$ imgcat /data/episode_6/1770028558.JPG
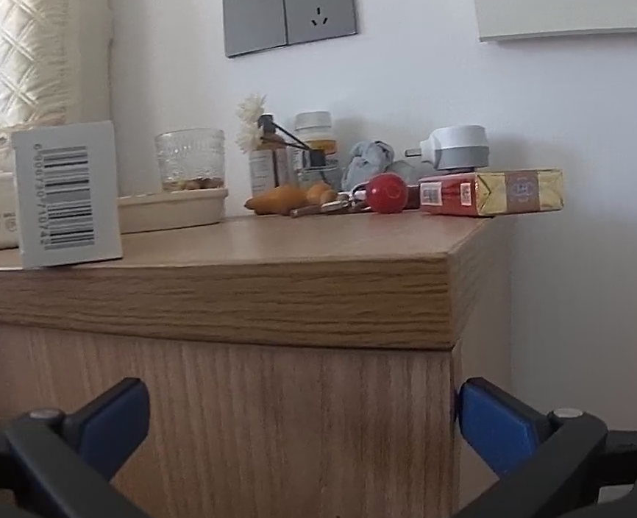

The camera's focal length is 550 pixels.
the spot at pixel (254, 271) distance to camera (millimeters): 156
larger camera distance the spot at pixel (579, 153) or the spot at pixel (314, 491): spot at pixel (579, 153)
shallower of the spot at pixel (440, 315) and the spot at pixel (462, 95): spot at pixel (440, 315)
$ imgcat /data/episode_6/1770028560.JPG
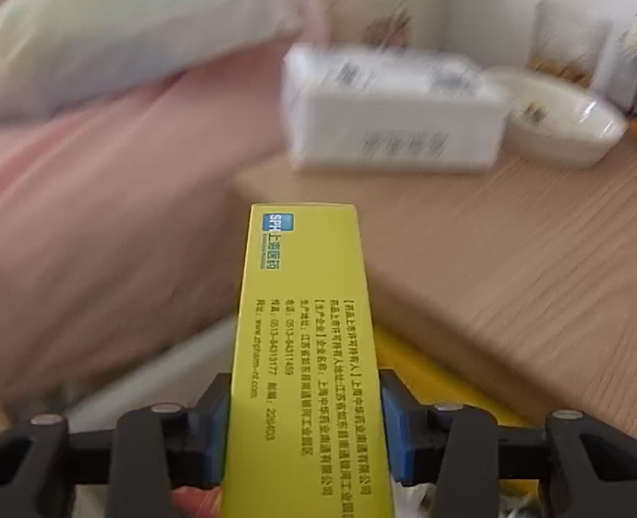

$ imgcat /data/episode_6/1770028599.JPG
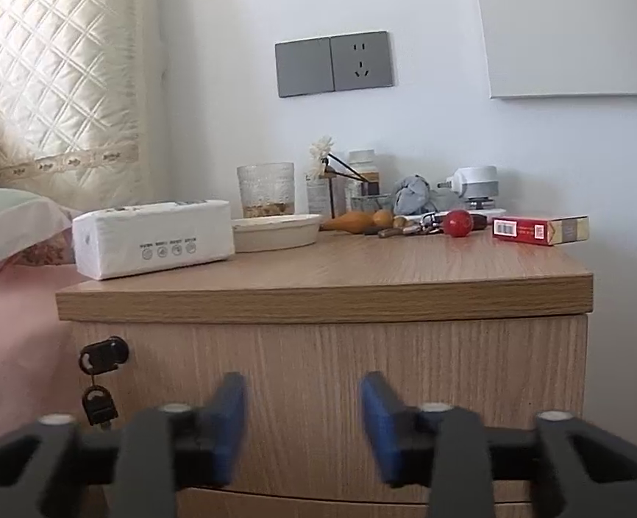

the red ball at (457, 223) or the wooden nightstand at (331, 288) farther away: red ball
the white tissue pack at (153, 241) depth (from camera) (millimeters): 464
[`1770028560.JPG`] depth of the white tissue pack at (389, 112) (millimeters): 318
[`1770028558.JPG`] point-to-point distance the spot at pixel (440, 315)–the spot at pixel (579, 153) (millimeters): 482
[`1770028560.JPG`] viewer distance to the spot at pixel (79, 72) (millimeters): 399
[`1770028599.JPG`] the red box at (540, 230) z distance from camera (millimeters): 445
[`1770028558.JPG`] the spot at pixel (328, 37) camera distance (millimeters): 606
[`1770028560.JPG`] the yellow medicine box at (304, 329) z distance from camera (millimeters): 134
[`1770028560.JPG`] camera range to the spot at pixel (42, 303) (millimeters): 338
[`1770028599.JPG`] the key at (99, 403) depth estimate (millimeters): 389
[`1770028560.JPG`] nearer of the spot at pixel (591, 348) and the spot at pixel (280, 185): spot at pixel (591, 348)
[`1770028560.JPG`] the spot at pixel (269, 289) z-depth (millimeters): 146
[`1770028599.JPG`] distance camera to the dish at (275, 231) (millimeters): 570
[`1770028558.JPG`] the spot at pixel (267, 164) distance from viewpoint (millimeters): 601
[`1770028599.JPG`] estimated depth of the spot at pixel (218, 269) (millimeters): 461
